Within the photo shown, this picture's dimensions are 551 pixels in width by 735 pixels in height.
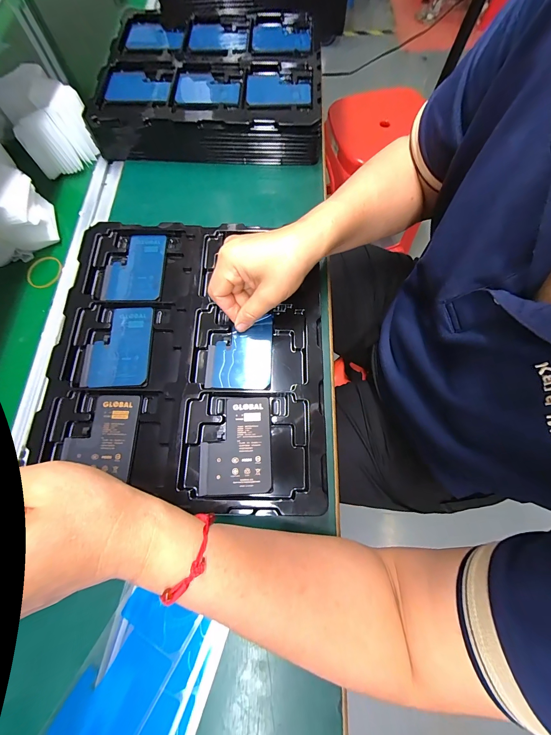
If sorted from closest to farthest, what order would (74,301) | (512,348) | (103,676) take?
1. (512,348)
2. (103,676)
3. (74,301)

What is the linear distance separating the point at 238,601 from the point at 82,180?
1.803 feet

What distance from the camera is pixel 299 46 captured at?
1.489 feet

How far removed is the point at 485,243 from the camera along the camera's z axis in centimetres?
21.0

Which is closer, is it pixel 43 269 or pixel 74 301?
pixel 74 301

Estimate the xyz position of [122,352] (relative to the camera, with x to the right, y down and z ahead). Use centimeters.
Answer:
(-16.3, -1.6, 31.2)

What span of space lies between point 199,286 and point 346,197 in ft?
0.584

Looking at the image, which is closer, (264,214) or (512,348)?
(512,348)

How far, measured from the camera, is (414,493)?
0.416 metres

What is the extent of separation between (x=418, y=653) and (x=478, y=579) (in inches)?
2.47

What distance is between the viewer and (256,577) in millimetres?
189

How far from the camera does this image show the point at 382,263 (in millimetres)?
481

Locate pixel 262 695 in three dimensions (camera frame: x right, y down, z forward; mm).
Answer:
(-10, 261, 234)

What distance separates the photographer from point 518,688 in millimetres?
157

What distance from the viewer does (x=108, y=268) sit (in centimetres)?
34.5

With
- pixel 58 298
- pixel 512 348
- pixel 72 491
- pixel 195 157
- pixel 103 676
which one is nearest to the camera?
pixel 72 491

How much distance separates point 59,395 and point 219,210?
30.3 cm

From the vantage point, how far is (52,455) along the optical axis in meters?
0.277

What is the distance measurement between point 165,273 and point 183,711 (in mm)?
399

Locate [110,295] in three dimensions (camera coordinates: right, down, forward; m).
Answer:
(-0.187, -0.081, 0.333)

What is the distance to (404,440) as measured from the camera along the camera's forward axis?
43.3 cm

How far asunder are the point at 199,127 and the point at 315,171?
0.167 meters

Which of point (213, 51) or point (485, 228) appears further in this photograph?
point (213, 51)
